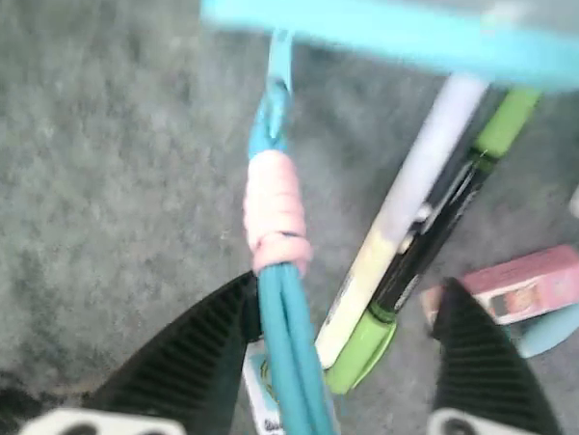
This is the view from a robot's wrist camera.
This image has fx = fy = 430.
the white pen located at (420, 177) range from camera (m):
0.144
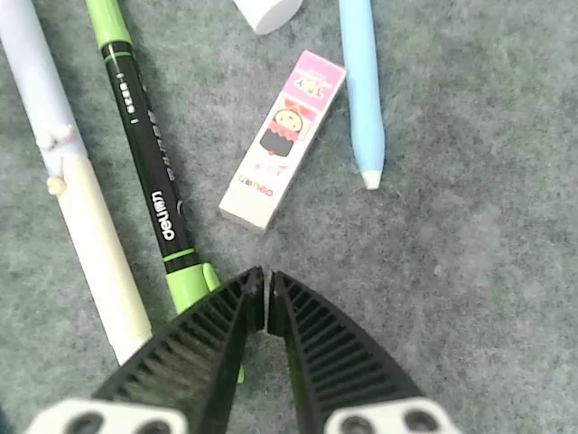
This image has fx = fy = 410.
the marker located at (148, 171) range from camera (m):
0.126
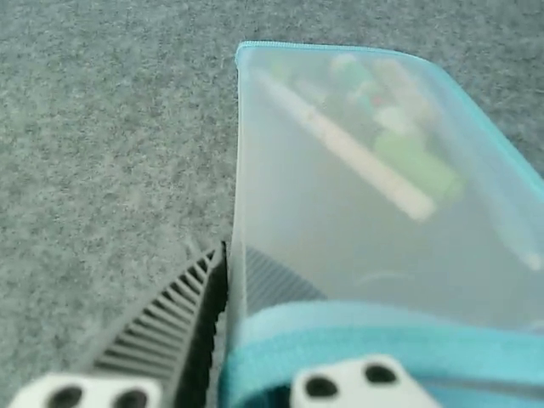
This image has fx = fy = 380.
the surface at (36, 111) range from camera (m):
0.242
